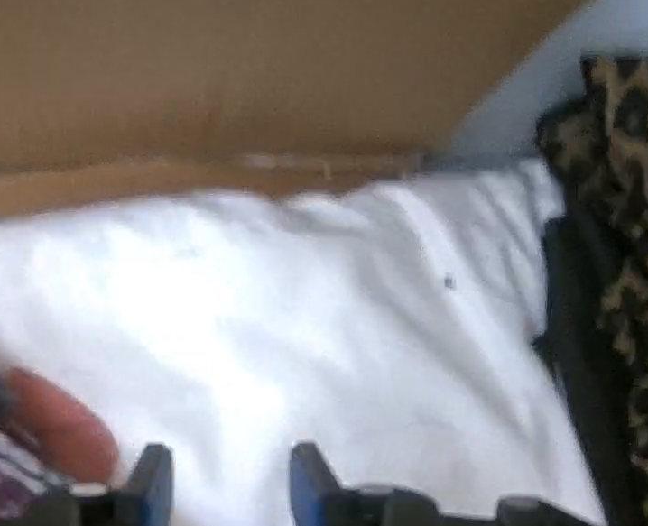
### What depth would a depth sensor at the camera report for point [267, 346] (centimetres)? Number only.
22.6

### Any idea how far the white bedsheet @ [281, 317] is from point [267, 346] (centimetres)? Number only.
1.1

### Find the distance between the white bedsheet @ [281, 317] and the camera. Use centimetres. Number only.
22.7

### What's the camera depth reading for point [118, 133] (centimetres)? Number only.
24.6

### Between point [528, 382] and point [23, 402], which is further from where the shot was taken?
point [528, 382]

### How much farther into the scene does point [630, 100] lie than point [472, 15] (centimetres)? Number only.
4.2

### What's the range from the camera to point [234, 277] (centimetres)? Number only.
22.7

### Distance between point [23, 402] and point [630, 100] please
Use centimetres. Number only.
26.2

